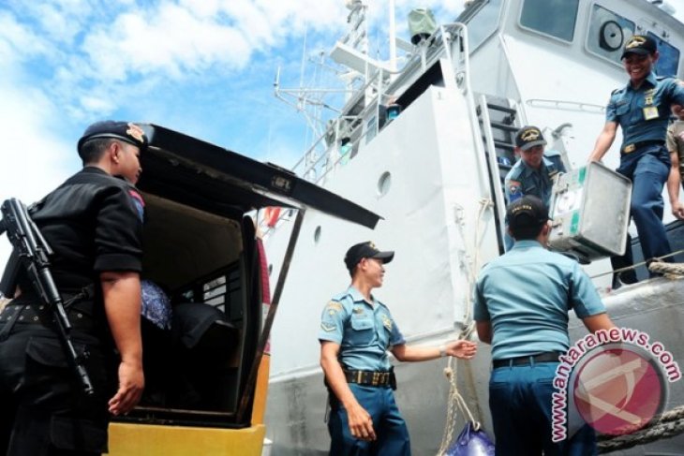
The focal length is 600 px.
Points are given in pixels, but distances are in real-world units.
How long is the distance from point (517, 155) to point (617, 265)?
1486mm

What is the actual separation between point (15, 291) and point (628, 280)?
2965mm

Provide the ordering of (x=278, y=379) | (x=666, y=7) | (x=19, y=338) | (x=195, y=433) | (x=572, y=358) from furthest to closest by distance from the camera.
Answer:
(x=666, y=7) → (x=278, y=379) → (x=195, y=433) → (x=572, y=358) → (x=19, y=338)

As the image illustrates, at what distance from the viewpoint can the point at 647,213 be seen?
3160 mm

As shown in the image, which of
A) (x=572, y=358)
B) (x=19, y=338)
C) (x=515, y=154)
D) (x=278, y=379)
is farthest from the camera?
(x=278, y=379)

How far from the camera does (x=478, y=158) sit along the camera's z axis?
452 cm

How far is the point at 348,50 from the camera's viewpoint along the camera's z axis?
35.6 feet

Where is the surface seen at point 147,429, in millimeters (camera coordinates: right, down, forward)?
(-923, 957, 2867)

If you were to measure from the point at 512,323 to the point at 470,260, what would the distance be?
1720 mm

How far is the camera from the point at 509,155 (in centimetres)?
496

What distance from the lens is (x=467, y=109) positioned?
190 inches

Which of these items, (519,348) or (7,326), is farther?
(519,348)

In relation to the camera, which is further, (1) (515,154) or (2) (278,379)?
(2) (278,379)

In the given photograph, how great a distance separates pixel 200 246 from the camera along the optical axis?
14.1ft

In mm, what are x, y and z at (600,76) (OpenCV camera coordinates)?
(2830, -1664, 6617)

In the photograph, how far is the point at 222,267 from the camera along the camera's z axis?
13.5 feet

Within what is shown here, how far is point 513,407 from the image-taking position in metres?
2.24

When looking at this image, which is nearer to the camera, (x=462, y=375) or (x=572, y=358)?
(x=572, y=358)

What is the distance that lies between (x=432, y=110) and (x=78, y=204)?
3.26 metres

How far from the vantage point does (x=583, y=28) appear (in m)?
6.57

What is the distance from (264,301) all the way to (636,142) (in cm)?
234

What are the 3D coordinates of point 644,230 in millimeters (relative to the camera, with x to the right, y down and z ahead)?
(1583, 15, 3162)

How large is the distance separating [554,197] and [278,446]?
372 cm
